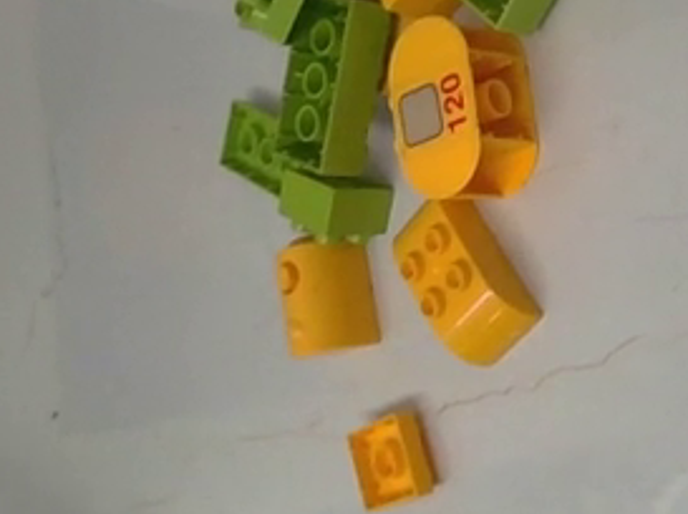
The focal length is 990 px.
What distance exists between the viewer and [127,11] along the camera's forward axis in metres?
0.553

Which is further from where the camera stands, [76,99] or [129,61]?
[76,99]

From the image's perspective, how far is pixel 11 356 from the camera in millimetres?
679

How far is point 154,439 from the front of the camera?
21.30 inches

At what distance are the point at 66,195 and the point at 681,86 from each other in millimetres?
419

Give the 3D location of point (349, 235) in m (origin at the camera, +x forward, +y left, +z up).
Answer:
(0.388, -0.003, 0.009)

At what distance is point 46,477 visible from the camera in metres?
0.643

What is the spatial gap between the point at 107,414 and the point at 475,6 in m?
0.353

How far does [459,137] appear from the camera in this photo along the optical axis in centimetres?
32.4

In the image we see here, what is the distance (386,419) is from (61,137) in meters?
0.327

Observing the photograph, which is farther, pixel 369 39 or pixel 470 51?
pixel 369 39

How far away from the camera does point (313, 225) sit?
0.386 m

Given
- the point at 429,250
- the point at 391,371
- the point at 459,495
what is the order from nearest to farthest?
1. the point at 429,250
2. the point at 459,495
3. the point at 391,371

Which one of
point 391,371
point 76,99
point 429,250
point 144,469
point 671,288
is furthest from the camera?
point 76,99

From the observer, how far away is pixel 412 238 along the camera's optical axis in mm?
362

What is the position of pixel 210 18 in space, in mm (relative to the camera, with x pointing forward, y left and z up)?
(490, 65, 118)

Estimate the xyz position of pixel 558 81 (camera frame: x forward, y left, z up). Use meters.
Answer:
(0.330, -0.073, 0.060)

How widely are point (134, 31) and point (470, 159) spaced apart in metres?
0.289

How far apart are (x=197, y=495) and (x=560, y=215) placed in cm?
26.6

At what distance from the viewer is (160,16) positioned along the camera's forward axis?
1.725 ft

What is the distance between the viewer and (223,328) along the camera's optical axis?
49.0 cm

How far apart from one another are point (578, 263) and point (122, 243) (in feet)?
1.011
